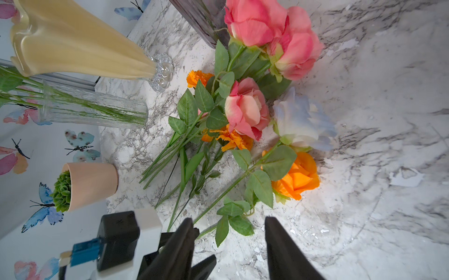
A person stands in front of the camera, facing it. Which of their hands, right or left, is nearer to the orange rose located at (301, 179)?
A. left
B. right
A

For someone being photographed and looking back at this camera, is the orange rose located at (301, 179) on their right or left?
A. right
B. left
B

